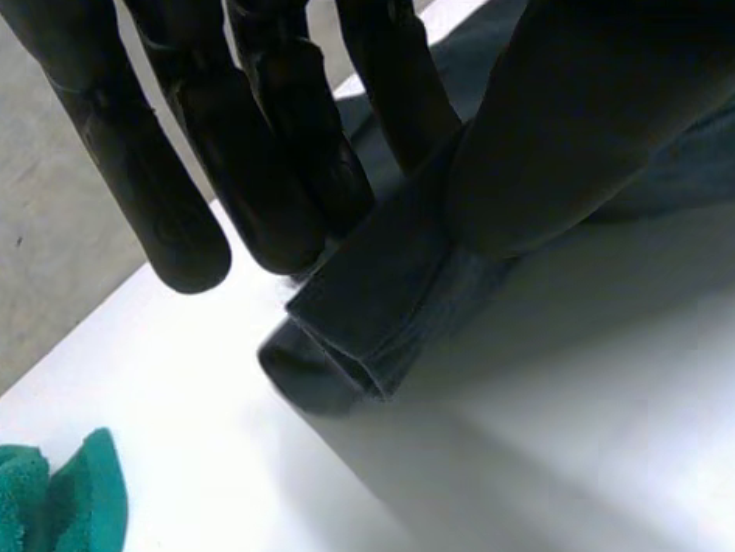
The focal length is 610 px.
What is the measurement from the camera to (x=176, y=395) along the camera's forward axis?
0.41 meters

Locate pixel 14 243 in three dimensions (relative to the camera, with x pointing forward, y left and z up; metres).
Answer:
(0.584, 0.345, 0.032)

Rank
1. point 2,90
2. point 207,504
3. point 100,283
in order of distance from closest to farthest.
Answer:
point 207,504, point 2,90, point 100,283

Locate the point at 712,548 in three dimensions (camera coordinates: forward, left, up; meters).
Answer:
(0.179, -0.101, -0.080)

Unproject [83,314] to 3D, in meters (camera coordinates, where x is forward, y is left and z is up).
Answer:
(0.632, 0.300, -0.041)

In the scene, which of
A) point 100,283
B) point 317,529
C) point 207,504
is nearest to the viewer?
point 317,529

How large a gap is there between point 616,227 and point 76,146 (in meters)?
0.52

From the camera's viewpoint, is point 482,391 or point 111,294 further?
point 111,294

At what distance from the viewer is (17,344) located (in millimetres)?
605

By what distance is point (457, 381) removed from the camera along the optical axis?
0.28 meters

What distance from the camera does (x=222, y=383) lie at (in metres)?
0.39

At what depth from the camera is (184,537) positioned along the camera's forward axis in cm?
30.2

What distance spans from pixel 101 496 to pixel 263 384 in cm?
11.8

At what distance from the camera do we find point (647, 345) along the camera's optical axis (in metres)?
0.24

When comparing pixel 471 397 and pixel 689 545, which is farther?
pixel 471 397

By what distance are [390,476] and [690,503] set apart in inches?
4.48

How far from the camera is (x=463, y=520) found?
0.741 ft

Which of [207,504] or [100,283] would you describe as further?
[100,283]

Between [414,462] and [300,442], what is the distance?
0.237 ft

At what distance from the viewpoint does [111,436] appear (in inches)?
16.12

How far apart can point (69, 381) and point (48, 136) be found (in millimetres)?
238

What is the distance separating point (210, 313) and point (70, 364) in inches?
7.36

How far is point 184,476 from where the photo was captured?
33.8 centimetres
